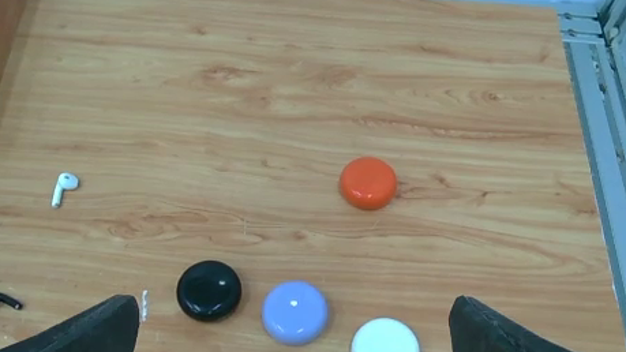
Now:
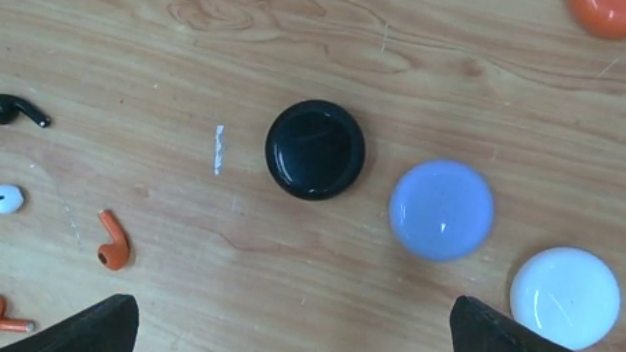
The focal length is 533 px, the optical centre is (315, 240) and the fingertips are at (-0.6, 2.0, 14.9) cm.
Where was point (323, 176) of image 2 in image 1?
[216, 298]
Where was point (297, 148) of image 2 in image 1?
[197, 287]
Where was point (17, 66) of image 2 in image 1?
[0, 275]
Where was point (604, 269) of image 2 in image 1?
[405, 328]
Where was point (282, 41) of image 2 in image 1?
[183, 237]
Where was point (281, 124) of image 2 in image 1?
[185, 276]
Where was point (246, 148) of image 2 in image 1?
[163, 300]
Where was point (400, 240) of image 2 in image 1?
[273, 337]
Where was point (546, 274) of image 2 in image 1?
[368, 336]
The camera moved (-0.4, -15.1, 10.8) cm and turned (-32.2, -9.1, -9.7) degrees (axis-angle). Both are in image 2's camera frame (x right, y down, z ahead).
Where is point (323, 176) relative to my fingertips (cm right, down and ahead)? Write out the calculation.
In image 1: (216, 298)
Lens distortion: small
With the camera's turn undone = (216, 298) rotated by (32.2, 9.1, 9.7) degrees = (316, -30)
Shift in y = -30 − 176 = -206 px
Pixels from centre = -30 − 240 = -270 px
Depth = (focal length × move down − pixels from centre × move ahead) / shift = (533 × (-15.1) − (-270) × 10.8) / (-206) = (-8048.3 − (-2916)) / (-206) = -5132.3 / (-206) = 24.9 cm
Right of the camera = (x − centre x) × depth / focal length = (323 − 315) × 24.9 / 533 = 0.4 cm
Down from the camera = (y − centre y) × depth / focal length = (176 − 240) × 24.9 / 533 = -3.0 cm
From the fingertips = (right, down, depth) − fingertips = (0.4, -3.0, 24.9) − (-0.6, 2.0, 14.9) = (1.0, -5.0, 10.0) cm
Between the fingers? no
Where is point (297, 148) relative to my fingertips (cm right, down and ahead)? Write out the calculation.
In image 1: (197, 287)
Lens distortion: small
With the camera's turn undone = (197, 287) rotated by (32.2, 9.1, 9.7) degrees = (297, -46)
Shift in y = -46 − 148 = -194 px
Pixels from centre = -46 − 240 = -286 px
Depth = (focal length × move down − pixels from centre × move ahead) / shift = (533 × (-15.1) − (-286) × 10.8) / (-194) = (-8048.3 − (-3088.8)) / (-194) = -4959.5 / (-194) = 25.6 cm
Right of the camera = (x − centre x) × depth / focal length = (297 − 315) × 25.6 / 533 = -0.9 cm
Down from the camera = (y − centre y) × depth / focal length = (148 − 240) × 25.6 / 533 = -4.4 cm
From the fingertips = (right, down, depth) − fingertips = (-0.9, -4.4, 25.6) − (-0.6, 2.0, 14.9) = (-0.3, -6.4, 10.7) cm
Between the fingers? no
